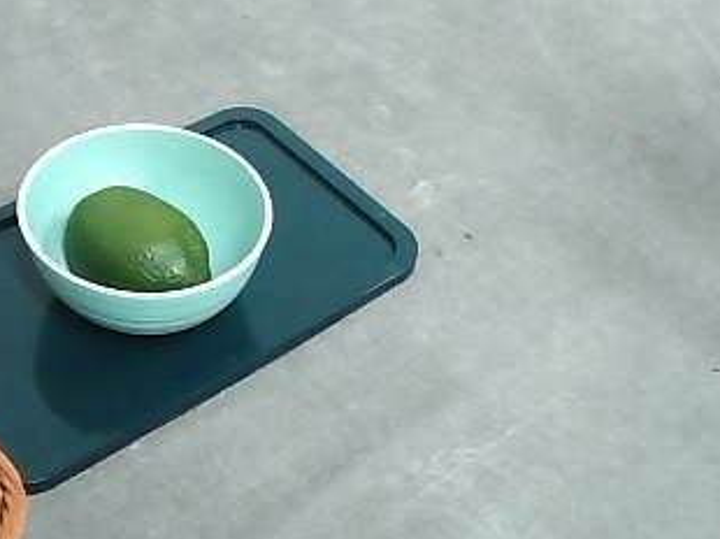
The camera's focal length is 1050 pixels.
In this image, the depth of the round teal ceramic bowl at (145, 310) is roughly 47.7 cm.
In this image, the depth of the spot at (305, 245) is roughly 57.7 cm.
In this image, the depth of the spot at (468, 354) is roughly 54.2 cm.
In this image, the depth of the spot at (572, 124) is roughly 69.0 cm.
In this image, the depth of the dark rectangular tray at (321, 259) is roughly 57.1 cm.
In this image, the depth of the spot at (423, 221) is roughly 60.7 cm.
